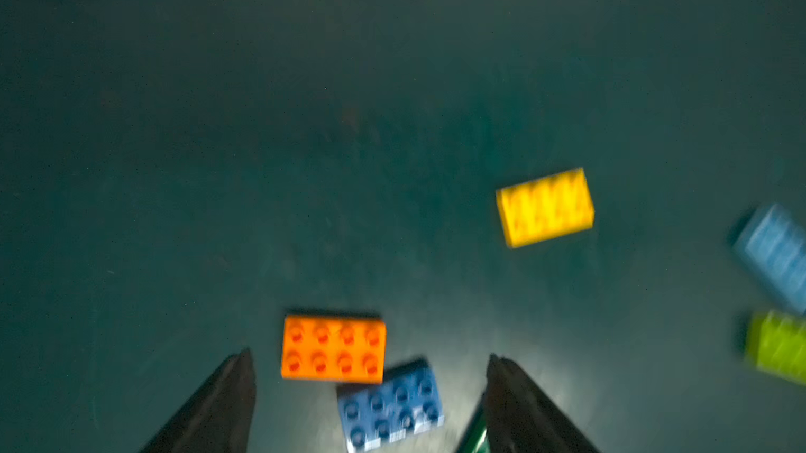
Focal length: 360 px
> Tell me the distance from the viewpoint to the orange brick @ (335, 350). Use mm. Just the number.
228
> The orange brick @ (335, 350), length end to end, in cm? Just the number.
6.5
